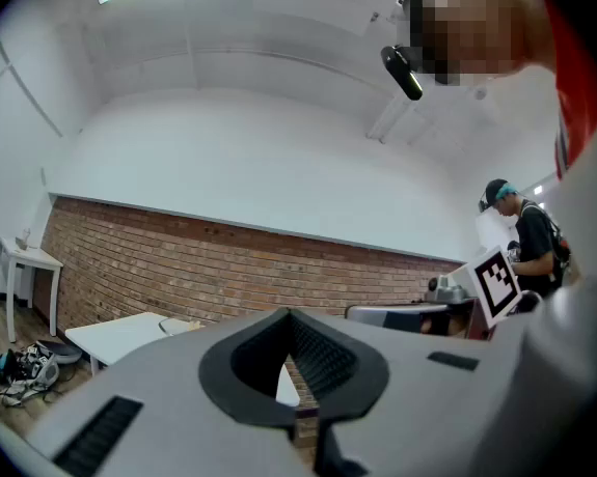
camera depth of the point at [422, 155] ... 1.98 meters
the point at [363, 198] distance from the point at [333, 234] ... 0.50 meters
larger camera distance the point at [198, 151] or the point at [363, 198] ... the point at [363, 198]
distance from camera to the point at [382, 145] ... 1.70 meters
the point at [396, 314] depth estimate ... 0.13 meters
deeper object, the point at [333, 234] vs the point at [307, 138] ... the point at [307, 138]
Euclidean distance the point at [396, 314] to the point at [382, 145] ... 2.23 meters
